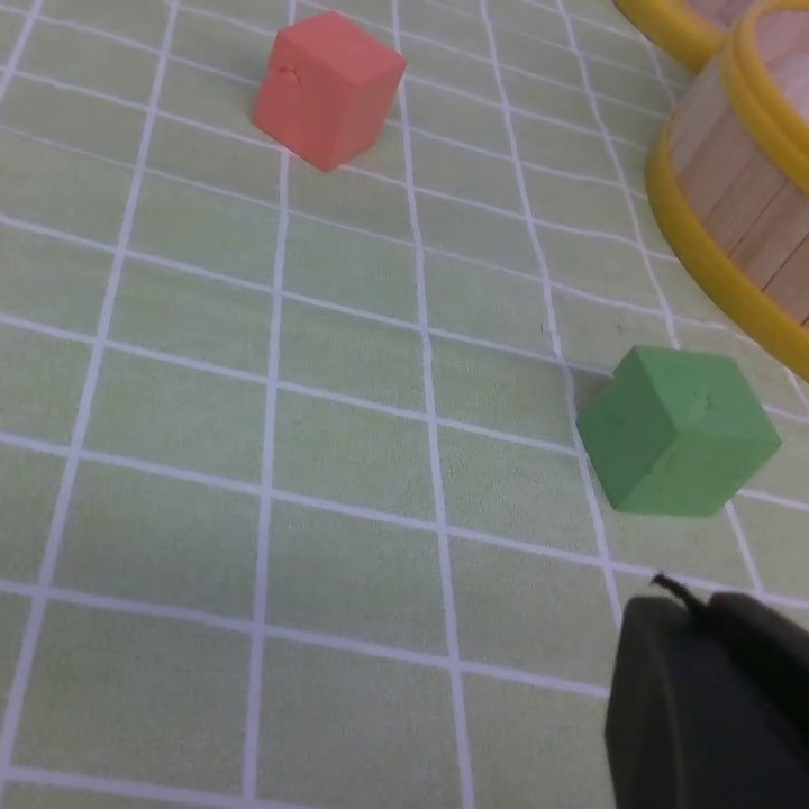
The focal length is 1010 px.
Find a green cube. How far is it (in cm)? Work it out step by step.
Position in the image: (676, 428)
Endpoints: (607, 498), (737, 368)
Size in the image = sqrt((737 - 607)^2 + (498 - 368)^2) = 184 px
Physical size: about 5.3 cm
Distance = focal length * physical size / size in the image = 1010 * 5.3 / 184 = 29.1 cm
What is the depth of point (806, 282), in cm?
35.3
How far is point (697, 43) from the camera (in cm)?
51.4
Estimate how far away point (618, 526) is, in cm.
28.5
